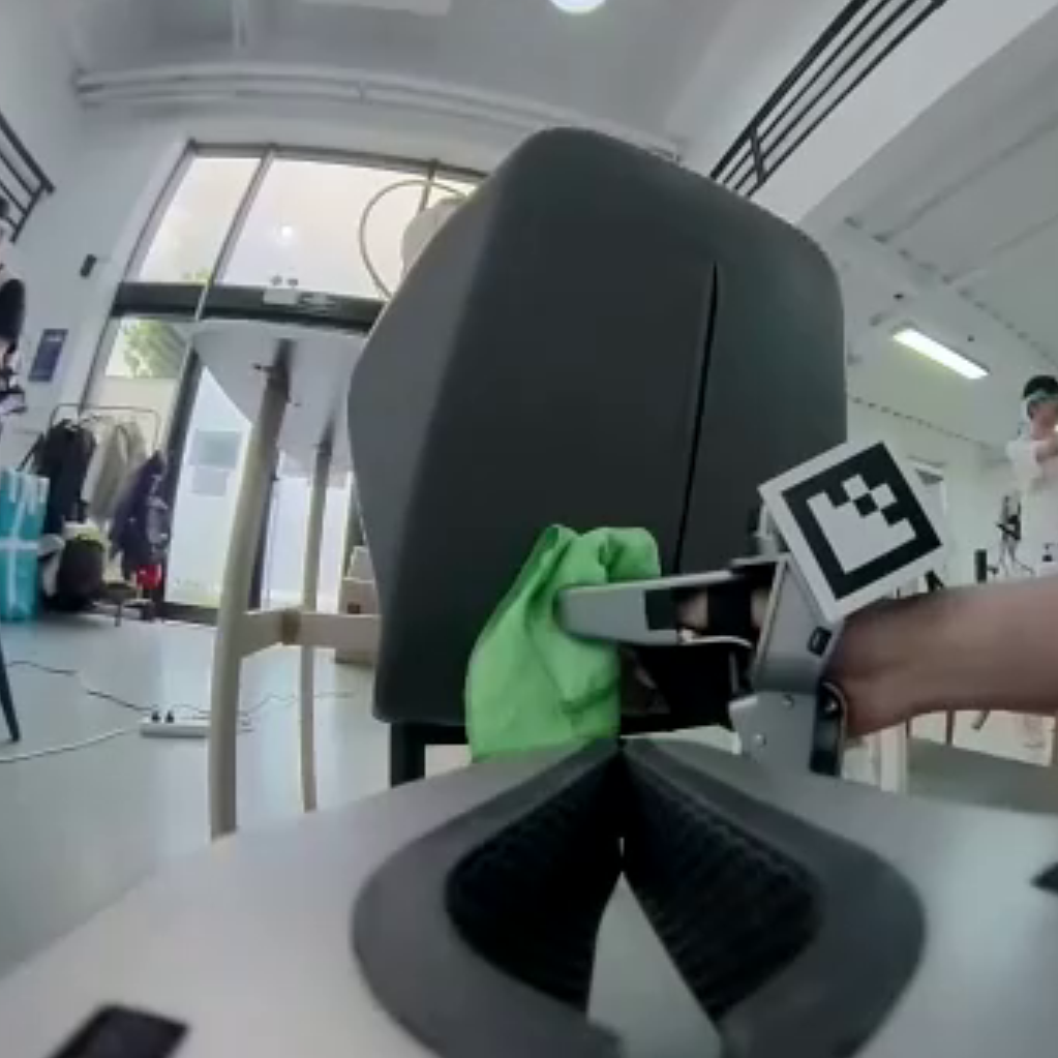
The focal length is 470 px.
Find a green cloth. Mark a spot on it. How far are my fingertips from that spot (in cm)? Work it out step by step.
Where the fingertips would meet: at (632, 729), depth: about 11.0 cm
Green cloth: at (538, 684), depth: about 24.1 cm
Ahead = object depth - fingertip depth = 24.1 - 11.0 = 13.1 cm
Right of the fingertips: about -4.1 cm
Down from the fingertips: about 3.8 cm
Straight-line distance = sqrt(ahead^2 + right^2 + down^2) = sqrt(13.1^2 + (-4.1)^2 + 3.8^2) = 14.2 cm
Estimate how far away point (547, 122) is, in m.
3.668
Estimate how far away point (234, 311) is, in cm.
310.0
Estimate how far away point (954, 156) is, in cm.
169.9
